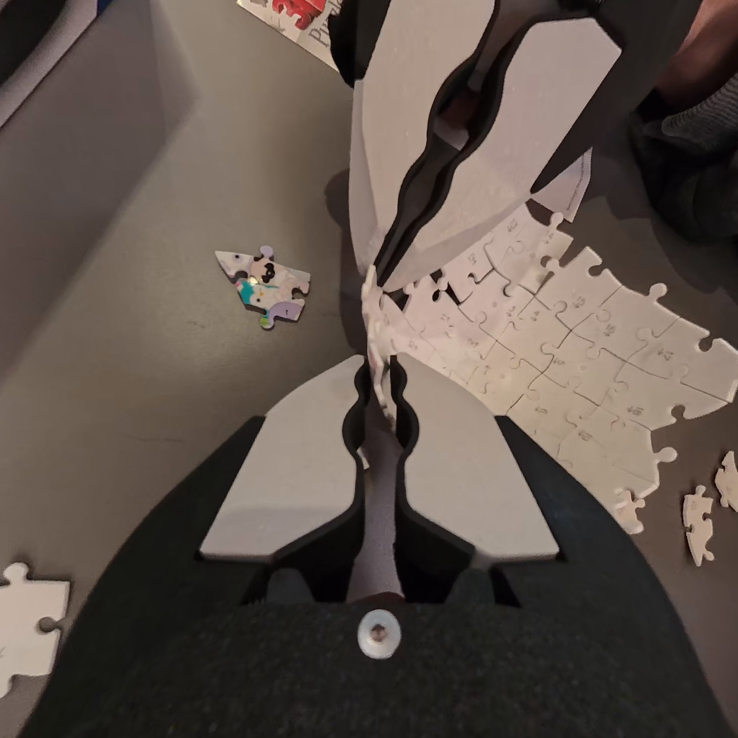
Query: Distance, the surface at (456, 126) to the grey tabletop at (97, 374)? Answer in cm. Just the number.
Result: 18.0
Query: Estimate the camera's range to the surface at (460, 27). Answer in cm. Just the number.
Result: 10.1
Query: How far away does the surface at (198, 18) sit from the point where this was shot? Answer in cm. Just the number.
Result: 17.7
Query: I'd like the distance from the camera to the surface at (2, 406). Answer in cm. Just the number.
Result: 13.3
Query: Can you tell how far the grey tabletop at (97, 374) is from the camera? Answer in cm. Just the number.
Result: 14.2
Query: Does the surface at (730, 500) lie beyond 10 cm of the camera? (Y/N)
Result: Y
Query: The surface at (215, 512): more than 3.8 cm from the lens or not? (Y/N)
Result: Y
